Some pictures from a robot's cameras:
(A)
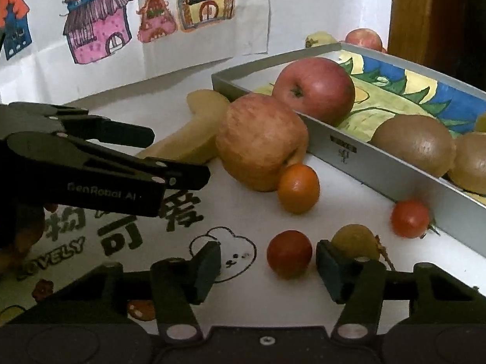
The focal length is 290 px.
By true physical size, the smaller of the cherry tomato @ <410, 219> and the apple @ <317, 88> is the cherry tomato.
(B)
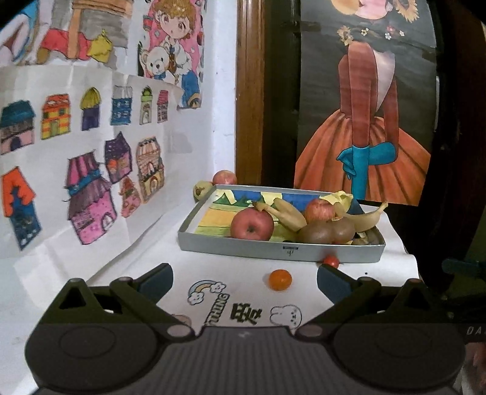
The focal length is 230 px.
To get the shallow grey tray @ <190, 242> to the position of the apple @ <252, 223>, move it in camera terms 10.2 centimeters right, 3.1 centimeters up and 1.5 centimeters back.
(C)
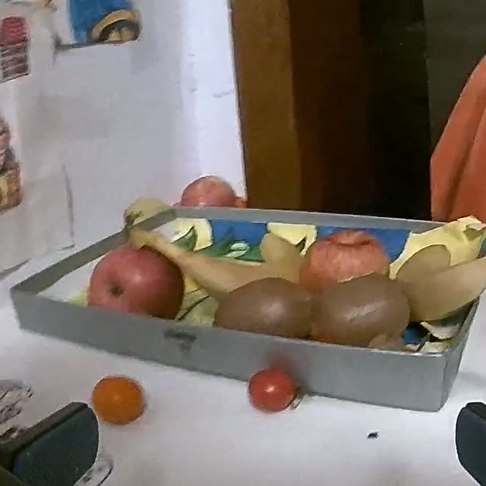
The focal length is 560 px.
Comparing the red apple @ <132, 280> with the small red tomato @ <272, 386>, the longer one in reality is the red apple.
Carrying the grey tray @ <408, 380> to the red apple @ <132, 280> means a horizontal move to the left in the frame.
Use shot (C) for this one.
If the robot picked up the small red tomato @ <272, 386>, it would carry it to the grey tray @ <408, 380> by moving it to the right in the frame.
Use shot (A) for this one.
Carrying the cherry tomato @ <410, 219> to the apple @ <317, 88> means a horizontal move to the left in the frame.
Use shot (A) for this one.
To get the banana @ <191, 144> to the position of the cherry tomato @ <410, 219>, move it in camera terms 14.8 centimeters right, 5.2 centimeters down and 5.8 centimeters back.
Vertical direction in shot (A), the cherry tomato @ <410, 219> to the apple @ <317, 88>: up.
